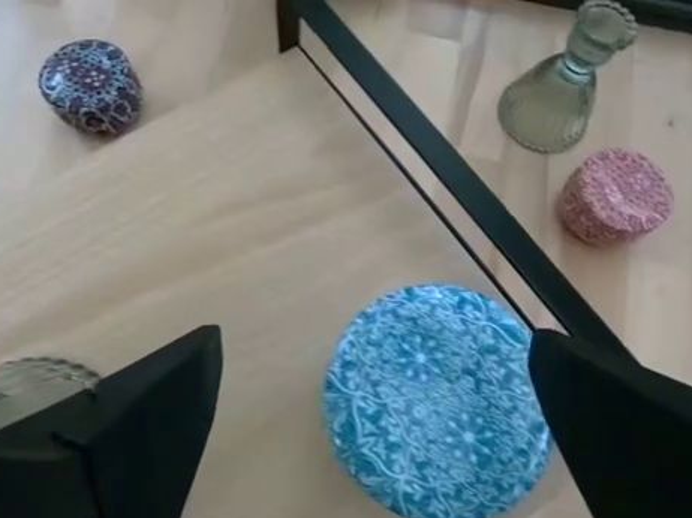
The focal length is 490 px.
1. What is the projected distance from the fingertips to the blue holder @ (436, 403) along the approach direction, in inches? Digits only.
0.5
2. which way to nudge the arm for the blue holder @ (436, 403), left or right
right
